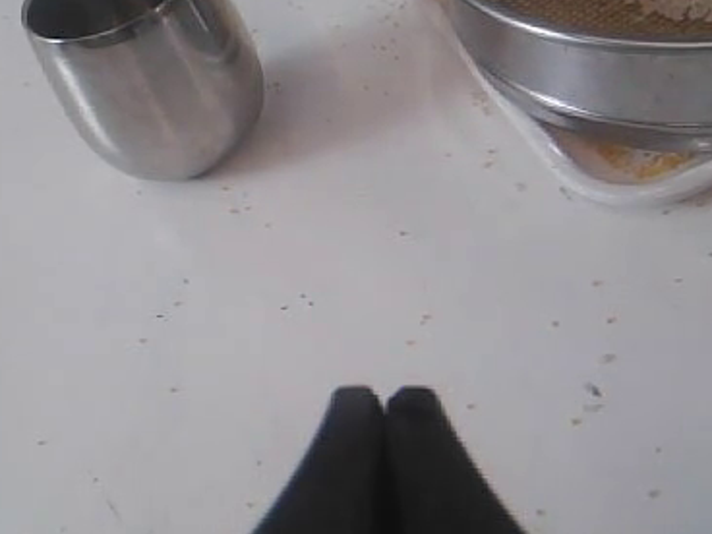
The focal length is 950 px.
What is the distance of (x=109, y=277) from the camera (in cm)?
34.9

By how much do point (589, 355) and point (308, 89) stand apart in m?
0.173

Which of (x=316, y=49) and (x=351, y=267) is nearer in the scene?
(x=351, y=267)

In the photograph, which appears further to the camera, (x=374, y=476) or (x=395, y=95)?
(x=395, y=95)

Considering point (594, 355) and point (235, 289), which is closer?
point (594, 355)

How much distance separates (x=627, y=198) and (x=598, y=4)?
0.096m

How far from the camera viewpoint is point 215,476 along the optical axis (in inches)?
11.04

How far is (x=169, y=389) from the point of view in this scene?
1.006 ft

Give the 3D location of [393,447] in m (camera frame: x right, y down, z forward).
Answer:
(0.004, 0.019, 0.099)

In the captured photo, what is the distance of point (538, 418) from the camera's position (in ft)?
0.867

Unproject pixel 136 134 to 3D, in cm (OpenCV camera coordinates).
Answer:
(-7.9, -4.7, 34.0)

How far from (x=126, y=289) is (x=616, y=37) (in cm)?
18.8

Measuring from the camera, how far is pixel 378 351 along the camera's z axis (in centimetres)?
29.3

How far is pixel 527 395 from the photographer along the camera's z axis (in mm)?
270

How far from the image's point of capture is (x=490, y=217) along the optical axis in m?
0.316

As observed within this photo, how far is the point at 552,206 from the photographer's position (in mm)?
312

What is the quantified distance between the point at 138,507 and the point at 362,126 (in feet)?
0.529

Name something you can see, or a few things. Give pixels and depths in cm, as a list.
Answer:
- tray [606,167]: 31.6 cm
- cup [140,53]: 31.7 cm
- sieve [683,74]: 26.3 cm
